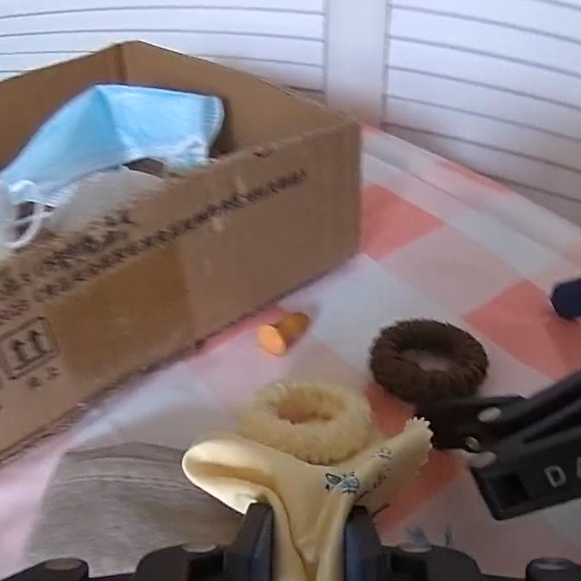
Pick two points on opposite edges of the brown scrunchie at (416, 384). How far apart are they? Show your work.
Actual size ≈ 4.9 cm
Edges: (370, 368), (486, 351)
Size in the image = √((486 − 370)² + (368 − 351)²) = 117 px
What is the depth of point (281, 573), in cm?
12.3
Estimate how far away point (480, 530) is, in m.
0.205
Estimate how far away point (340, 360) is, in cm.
26.5
